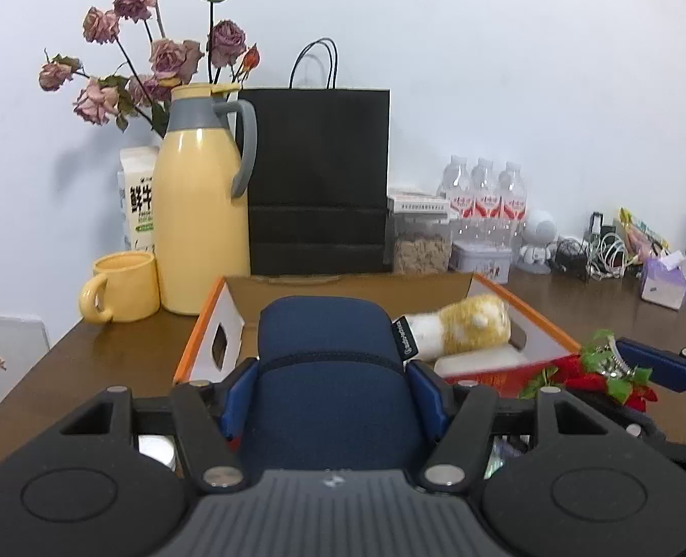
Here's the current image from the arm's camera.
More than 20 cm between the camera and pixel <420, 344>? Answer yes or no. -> Yes.
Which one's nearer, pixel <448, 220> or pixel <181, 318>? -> Pixel <181, 318>.
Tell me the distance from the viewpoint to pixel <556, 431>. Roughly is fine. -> Approx. 7 cm.
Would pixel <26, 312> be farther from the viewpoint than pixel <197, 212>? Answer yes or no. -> Yes.
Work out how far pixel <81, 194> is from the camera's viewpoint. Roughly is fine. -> Approx. 66 cm.
